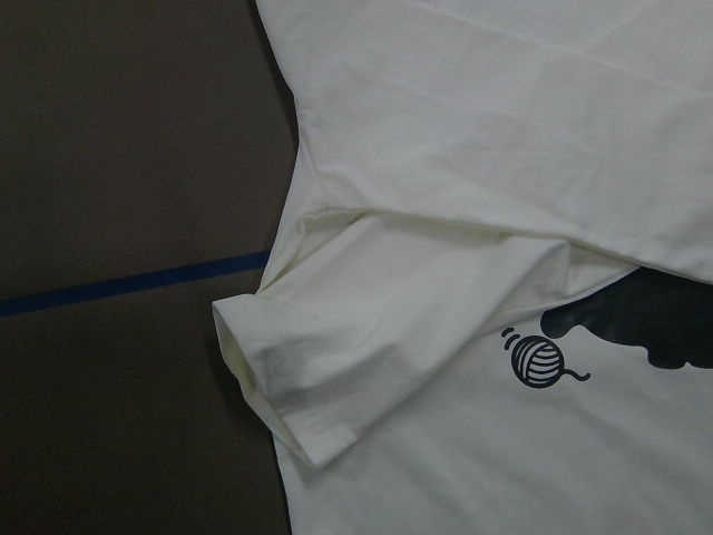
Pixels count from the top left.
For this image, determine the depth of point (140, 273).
311 mm.
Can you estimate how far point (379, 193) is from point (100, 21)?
222 mm.
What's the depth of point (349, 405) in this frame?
286 mm.
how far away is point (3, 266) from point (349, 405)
222 mm.
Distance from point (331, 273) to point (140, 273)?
114 mm.
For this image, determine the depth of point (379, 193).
325 mm.
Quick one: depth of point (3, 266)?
309 mm.
